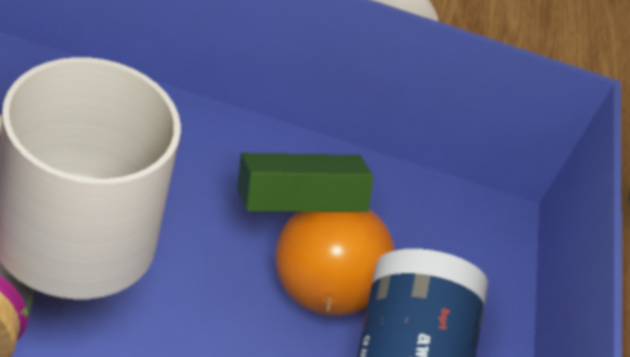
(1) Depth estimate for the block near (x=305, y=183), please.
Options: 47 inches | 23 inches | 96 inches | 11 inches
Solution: 47 inches
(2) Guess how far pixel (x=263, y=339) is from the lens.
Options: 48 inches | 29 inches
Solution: 48 inches
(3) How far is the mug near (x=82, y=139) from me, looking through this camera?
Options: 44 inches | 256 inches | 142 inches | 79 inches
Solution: 44 inches
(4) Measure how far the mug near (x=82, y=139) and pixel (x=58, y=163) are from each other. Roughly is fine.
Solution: 1 inch
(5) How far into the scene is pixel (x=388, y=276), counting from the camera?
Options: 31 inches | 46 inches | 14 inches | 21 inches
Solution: 46 inches
